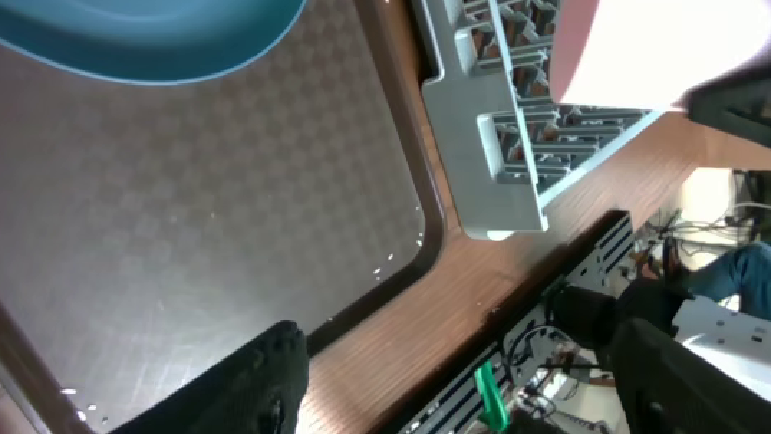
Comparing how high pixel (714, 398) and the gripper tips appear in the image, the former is lower.
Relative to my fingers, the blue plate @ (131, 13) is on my left.
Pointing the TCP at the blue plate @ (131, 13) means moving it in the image up.
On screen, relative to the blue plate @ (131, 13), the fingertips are lower.
